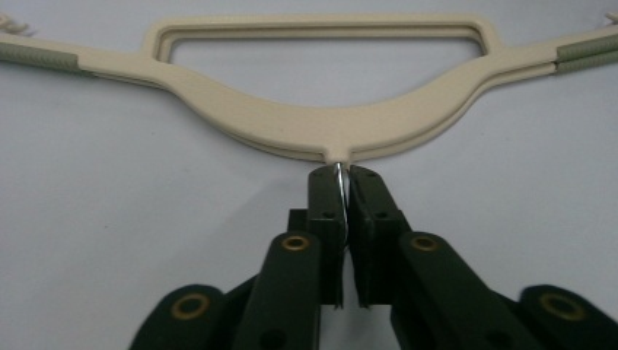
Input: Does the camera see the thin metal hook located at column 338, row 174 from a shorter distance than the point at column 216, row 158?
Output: yes
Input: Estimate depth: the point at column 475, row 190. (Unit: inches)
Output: approximately 4.6 in
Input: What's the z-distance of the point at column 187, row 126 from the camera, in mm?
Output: approximately 125 mm
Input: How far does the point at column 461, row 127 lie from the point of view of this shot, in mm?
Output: approximately 128 mm
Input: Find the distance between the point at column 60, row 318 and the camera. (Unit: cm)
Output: approximately 9.5 cm
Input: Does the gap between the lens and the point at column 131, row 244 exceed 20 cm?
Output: no
